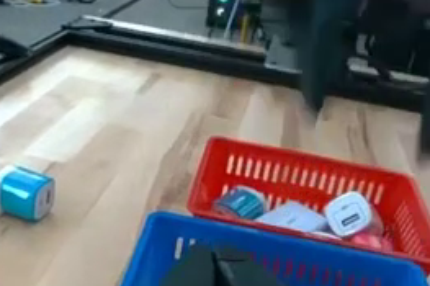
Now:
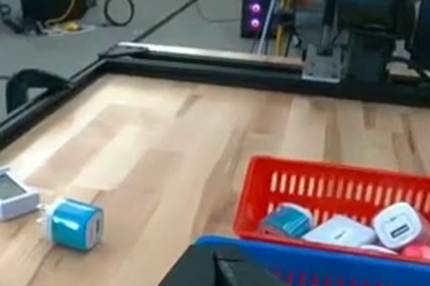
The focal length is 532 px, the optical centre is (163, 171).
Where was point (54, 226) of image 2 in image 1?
[2, 194]
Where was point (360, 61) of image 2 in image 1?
[322, 54]
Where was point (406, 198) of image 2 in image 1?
[358, 188]
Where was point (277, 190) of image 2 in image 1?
[232, 172]
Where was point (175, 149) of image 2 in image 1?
[133, 126]
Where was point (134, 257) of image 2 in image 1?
[84, 230]
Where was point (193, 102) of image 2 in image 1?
[155, 81]
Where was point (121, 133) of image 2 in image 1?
[79, 105]
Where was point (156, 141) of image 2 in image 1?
[114, 116]
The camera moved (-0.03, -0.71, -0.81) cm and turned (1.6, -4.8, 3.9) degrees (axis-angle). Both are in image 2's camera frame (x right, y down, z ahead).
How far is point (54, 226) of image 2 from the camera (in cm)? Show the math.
Match in image 1: (2, 194)
Lens distortion: small
Without the rotation = (2, 194) rotated by (-1.6, 4.8, -3.9) degrees = (52, 217)
Disparity in y = 217 − 226 = -9 px, too small to triangulate
Depth by eye ≈ 38.9 cm
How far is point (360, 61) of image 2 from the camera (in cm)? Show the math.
Match in image 1: (322, 54)
Lens distortion: small
Without the rotation = (322, 54) rotated by (-1.6, 4.8, -3.9) degrees = (363, 54)
Disparity in y = 54 − 61 = -7 px, too small to triangulate
Depth by eye ≈ 68.4 cm
